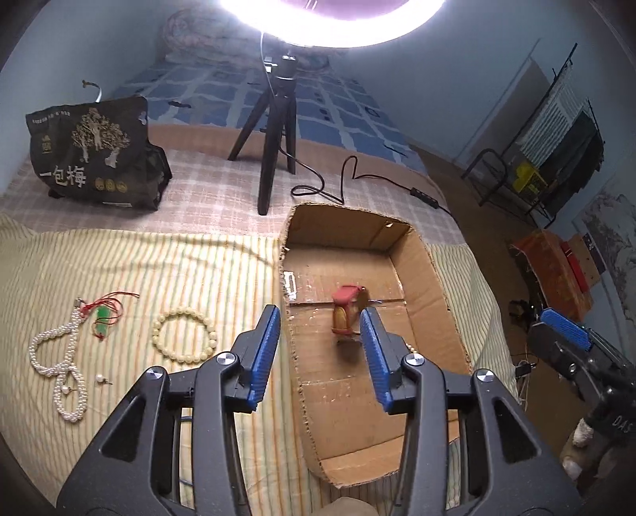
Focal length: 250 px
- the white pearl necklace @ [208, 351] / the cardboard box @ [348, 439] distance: 15.4 cm.
